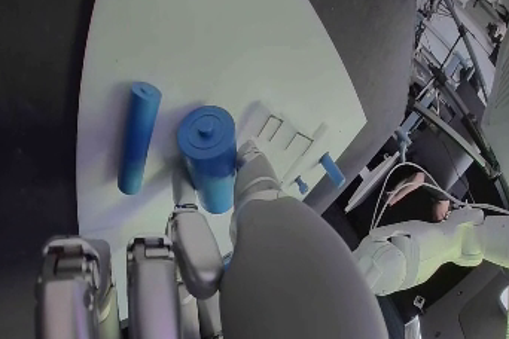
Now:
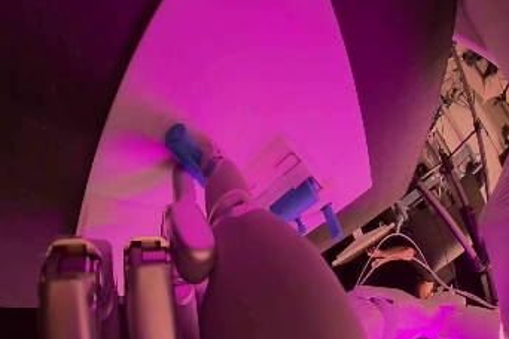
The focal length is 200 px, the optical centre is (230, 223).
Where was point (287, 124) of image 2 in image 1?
[260, 88]
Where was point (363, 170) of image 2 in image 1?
[354, 108]
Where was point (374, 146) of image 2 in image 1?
[359, 81]
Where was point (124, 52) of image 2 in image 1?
[73, 86]
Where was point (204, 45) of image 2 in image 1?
[149, 44]
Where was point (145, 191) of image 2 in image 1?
[135, 206]
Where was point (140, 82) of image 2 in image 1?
[97, 107]
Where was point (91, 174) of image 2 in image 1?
[79, 210]
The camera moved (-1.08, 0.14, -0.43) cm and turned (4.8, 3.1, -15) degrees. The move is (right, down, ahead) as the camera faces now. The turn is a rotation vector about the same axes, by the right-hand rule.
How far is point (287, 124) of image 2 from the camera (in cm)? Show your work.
Match in image 1: (260, 88)
Lens distortion: too large to triangulate
Depth ≈ 13.7 cm
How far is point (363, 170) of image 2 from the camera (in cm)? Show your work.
Match in image 1: (354, 108)
Lens distortion: too large to triangulate
Depth ≈ 25.2 cm
